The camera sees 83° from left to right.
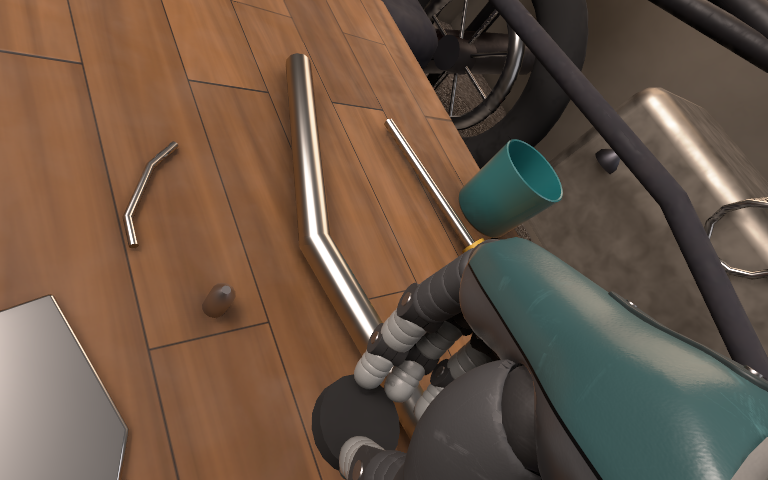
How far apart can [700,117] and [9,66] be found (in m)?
1.606

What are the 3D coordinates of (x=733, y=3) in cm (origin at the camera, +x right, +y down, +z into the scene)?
(96.5, -65.3, 120.1)

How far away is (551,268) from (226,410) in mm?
234

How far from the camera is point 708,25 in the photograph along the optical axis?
1.225m

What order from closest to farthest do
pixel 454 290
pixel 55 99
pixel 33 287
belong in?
1. pixel 454 290
2. pixel 33 287
3. pixel 55 99

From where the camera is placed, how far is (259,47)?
1.575ft

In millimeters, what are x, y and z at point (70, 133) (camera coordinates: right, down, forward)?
(-222, -75, 308)

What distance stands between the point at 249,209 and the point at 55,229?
0.428 ft

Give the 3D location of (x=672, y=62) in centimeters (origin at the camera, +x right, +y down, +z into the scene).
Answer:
(141.8, -87.2, 213.7)

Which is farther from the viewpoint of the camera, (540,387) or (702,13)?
(702,13)

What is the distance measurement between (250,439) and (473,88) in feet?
9.072

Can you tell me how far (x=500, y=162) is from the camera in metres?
0.489

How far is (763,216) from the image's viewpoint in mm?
1073

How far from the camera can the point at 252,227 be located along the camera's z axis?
353mm

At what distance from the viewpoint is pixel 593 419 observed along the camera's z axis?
0.239ft

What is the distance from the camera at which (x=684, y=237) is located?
0.961 metres

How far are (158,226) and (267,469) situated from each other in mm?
179

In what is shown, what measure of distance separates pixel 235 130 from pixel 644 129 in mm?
1212

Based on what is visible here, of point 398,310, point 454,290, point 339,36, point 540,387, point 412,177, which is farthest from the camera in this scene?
point 339,36

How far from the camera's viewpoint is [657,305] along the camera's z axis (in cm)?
123.2

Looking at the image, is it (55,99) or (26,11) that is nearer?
(55,99)

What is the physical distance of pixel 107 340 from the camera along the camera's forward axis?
0.837 ft

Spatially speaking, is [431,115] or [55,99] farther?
[431,115]
